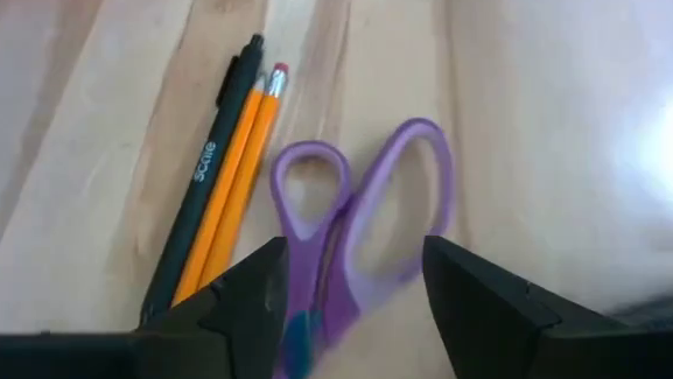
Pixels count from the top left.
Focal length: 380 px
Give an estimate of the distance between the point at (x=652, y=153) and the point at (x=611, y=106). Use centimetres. 2.8 cm
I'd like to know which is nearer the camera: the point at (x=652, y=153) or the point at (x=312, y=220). the point at (x=312, y=220)
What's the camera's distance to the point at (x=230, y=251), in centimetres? 14.4 cm
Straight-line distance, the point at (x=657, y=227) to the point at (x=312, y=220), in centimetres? 14.8 cm
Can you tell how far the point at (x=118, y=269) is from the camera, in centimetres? 14.1 cm
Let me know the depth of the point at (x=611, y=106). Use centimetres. 18.8 cm
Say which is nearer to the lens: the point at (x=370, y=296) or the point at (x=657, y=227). the point at (x=370, y=296)
